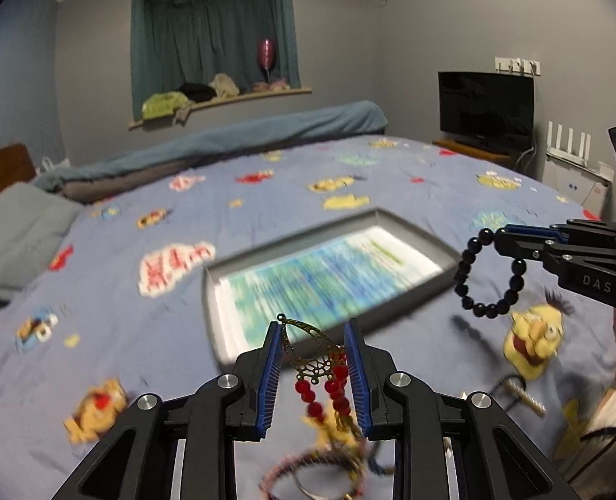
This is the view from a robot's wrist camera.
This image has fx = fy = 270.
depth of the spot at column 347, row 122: 1257 mm
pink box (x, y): not visible
